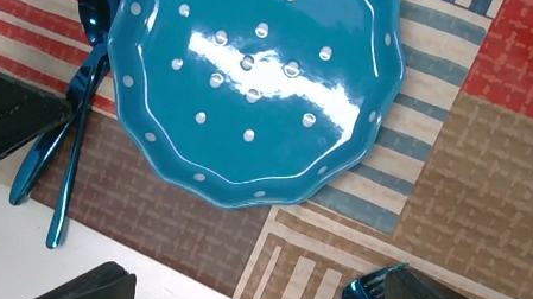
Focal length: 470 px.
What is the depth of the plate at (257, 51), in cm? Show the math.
Actual size ≈ 19.3 cm
Edge pixels: (113, 70), (404, 70)
Size in the image = 404 - 113 = 291 px
Depth = focal length × actual size / size in the image = 470 × 19.3 / 291 = 31.2 cm
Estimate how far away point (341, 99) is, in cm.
30.3
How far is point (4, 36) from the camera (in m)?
0.362
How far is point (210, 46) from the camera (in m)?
0.318
